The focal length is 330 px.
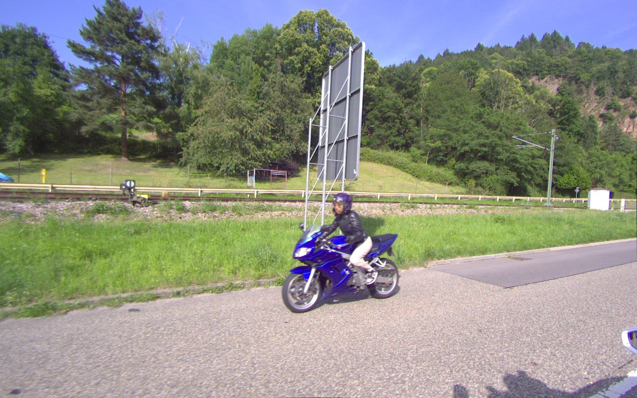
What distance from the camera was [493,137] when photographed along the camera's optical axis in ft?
151

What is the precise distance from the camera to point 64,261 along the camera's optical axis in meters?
5.25

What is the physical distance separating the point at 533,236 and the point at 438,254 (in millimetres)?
5815

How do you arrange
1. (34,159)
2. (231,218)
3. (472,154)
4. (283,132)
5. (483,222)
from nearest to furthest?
(231,218), (483,222), (34,159), (283,132), (472,154)

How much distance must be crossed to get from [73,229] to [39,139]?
4128 cm

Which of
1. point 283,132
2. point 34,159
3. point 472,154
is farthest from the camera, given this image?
point 472,154

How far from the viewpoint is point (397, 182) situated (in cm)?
4603

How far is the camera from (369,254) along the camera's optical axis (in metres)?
4.76

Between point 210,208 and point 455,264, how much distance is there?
8622 mm

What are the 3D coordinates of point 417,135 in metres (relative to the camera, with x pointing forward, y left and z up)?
(62.95, -18.64, 12.23)

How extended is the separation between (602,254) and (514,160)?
141ft

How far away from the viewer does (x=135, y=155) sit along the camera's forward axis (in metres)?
40.8

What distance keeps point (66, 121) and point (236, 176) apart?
20.5m

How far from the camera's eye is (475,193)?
3916cm

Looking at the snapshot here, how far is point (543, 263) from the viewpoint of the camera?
8.16m

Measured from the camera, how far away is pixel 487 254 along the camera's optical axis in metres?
9.10

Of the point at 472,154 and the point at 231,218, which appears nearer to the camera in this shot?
the point at 231,218

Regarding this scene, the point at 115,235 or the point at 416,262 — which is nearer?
the point at 416,262

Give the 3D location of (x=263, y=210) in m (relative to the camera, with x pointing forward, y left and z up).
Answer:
(13.33, 2.33, -0.35)

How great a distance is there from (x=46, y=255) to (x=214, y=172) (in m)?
29.2

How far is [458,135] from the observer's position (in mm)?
50848

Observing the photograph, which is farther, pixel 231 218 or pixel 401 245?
pixel 231 218

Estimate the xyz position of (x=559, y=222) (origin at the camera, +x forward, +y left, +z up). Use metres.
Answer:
(15.70, -11.48, -0.97)
